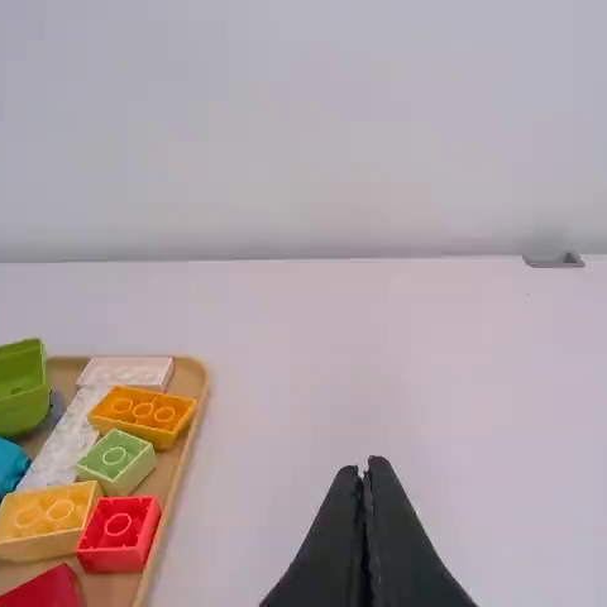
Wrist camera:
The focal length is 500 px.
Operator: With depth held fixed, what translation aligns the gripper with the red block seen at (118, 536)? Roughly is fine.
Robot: 5 inches to the left / 6 inches down
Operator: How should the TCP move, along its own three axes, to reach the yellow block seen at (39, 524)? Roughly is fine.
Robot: 7 inches to the left / 6 inches down / 4 inches forward
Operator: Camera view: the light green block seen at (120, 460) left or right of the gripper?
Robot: left
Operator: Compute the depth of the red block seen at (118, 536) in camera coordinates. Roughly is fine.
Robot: 10 inches
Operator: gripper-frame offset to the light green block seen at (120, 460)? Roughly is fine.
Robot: 6 inches to the left / 6 inches down / 6 inches forward
